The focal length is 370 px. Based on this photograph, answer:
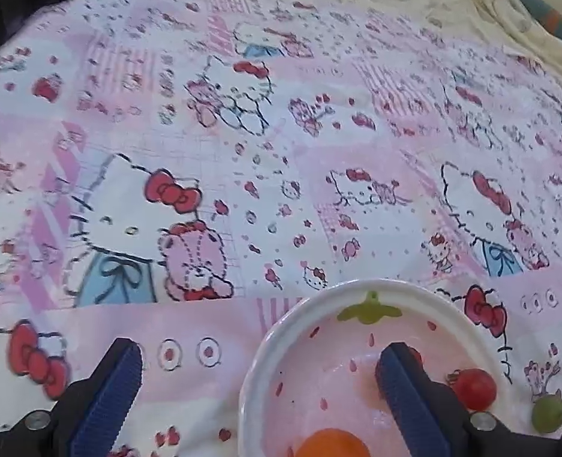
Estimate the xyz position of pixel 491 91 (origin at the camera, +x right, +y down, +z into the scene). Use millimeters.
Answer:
(369, -242, 539)

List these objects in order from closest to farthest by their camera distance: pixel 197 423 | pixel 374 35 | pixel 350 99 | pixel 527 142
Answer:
pixel 197 423 < pixel 350 99 < pixel 527 142 < pixel 374 35

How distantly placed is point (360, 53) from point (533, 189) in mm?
302

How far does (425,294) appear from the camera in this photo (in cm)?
25.3

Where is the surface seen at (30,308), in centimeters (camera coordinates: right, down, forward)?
(-14.7, 4.6, 17.7)

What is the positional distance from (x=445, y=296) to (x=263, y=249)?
0.146 metres

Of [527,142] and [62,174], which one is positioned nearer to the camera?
[62,174]

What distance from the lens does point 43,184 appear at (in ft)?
0.738

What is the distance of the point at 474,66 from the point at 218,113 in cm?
55.9

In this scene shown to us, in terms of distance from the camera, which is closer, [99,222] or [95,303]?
[95,303]

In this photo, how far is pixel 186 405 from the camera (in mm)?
188

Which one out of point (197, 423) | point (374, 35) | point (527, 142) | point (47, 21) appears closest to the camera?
point (197, 423)

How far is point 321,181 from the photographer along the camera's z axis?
31.9 cm

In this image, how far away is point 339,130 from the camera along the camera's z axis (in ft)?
1.218

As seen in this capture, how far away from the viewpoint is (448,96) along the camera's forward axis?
46.3cm

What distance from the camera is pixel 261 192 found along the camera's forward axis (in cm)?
29.3

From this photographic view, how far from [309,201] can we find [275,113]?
0.386 feet

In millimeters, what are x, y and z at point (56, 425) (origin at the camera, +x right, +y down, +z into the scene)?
(-49, 43, 62)

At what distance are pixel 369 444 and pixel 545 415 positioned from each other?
0.160 m

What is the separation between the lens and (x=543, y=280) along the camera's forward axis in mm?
298

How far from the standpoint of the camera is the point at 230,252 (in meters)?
0.244

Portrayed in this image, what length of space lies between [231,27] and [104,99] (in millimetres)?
264

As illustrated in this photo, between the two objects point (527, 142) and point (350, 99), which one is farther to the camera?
point (527, 142)
